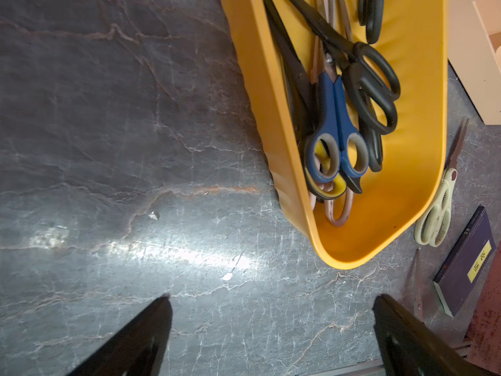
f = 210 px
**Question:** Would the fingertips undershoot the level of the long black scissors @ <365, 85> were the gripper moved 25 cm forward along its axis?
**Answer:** no

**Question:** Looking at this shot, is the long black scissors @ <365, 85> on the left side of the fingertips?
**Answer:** no

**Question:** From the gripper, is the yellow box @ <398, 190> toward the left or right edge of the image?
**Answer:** right

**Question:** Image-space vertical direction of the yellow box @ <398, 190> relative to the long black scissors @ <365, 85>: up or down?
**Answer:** down

